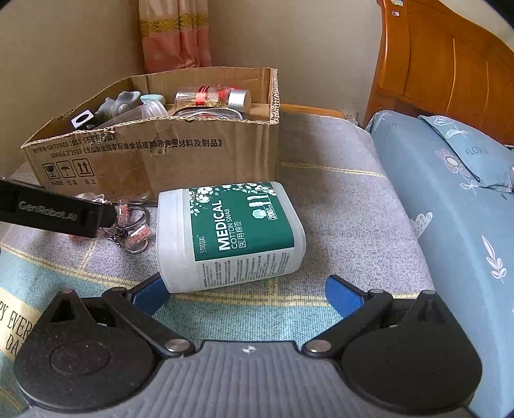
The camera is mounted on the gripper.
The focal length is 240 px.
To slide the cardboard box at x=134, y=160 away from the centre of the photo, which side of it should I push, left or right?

right

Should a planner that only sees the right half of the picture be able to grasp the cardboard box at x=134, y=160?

no

